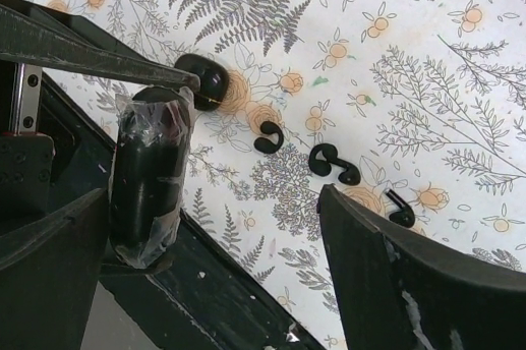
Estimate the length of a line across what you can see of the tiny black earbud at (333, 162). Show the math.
True size ≈ 4.1 cm
Edge pixels: (309, 154), (359, 172)
Apparent size = √((359 - 309)² + (172 - 154)²) = 53 px
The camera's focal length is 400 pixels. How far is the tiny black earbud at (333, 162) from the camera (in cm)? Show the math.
Depth = focal length · true size / apparent size = 400 · 4.1 / 53 = 30.9 cm
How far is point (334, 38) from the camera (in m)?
0.32
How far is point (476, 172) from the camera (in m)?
0.28
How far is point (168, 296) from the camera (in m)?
0.39
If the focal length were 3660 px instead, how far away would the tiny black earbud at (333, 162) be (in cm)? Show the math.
Depth = focal length · true size / apparent size = 3660 · 4.1 / 53 = 283.1 cm
